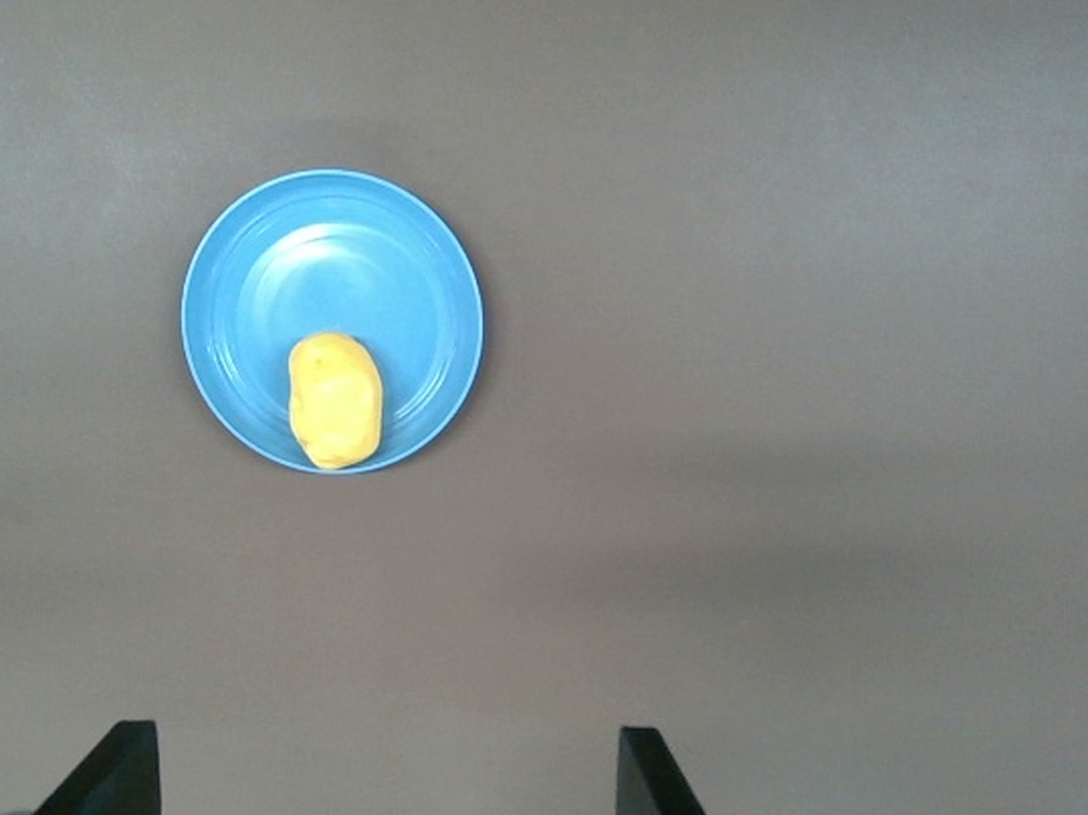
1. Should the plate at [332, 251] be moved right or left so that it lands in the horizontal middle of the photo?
Right
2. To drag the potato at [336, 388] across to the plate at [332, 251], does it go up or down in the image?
Up
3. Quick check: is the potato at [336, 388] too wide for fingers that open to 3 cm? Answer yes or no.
Yes
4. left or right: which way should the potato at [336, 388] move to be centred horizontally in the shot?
Right
